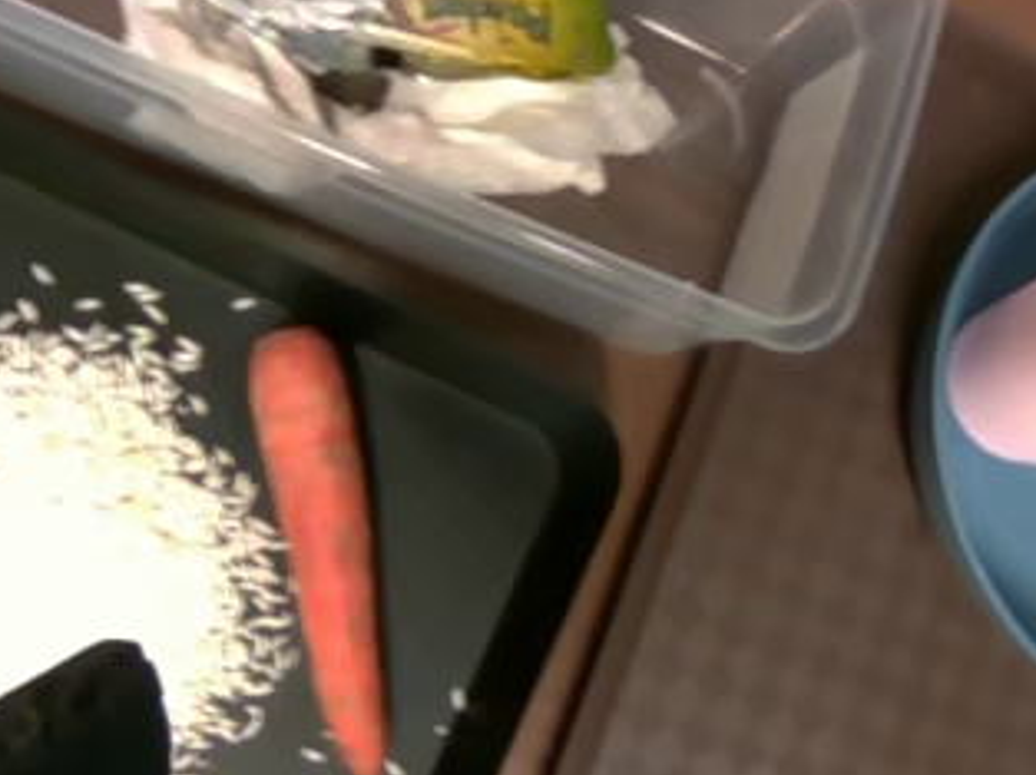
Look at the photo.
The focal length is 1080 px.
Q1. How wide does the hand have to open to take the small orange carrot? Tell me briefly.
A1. For the small orange carrot, the width is 0.022 m.

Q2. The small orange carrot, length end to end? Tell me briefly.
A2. The estimated length of the small orange carrot is 0.128 m.

